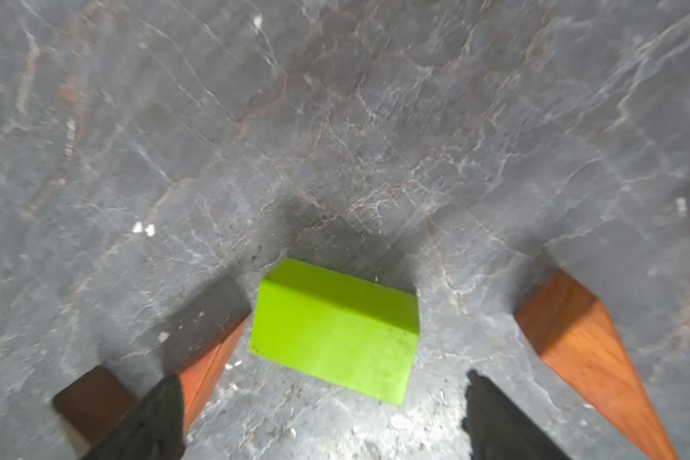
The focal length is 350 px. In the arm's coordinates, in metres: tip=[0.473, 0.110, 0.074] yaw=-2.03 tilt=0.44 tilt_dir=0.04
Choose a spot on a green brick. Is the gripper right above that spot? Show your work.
Green brick: pixel (336, 325)
Going straight down, the gripper lands at: (354, 332)
Error right in the image ≈ -0.007 m
Error up in the image ≈ 0.002 m
Image right, in the arm's axes = (cos(yaw), sin(yaw)) = (cos(-2.03), sin(-2.03)) = (-0.443, -0.896)
Image up, in the arm's axes = (-sin(yaw), cos(yaw)) = (0.896, -0.443)
Move = error right * image right + error up * image up = -0.007 * (-0.443, -0.896) + 0.002 * (0.896, -0.443) = (0.005, 0.005) m
Target = tip + move = (0.473, 0.110) + (0.005, 0.005) = (0.478, 0.115) m
Distance to move = sqrt(0.005^2 + 0.005^2) = 0.007 m
Lined up (within 0.02 m)? 0.007 < 0.02, so yes
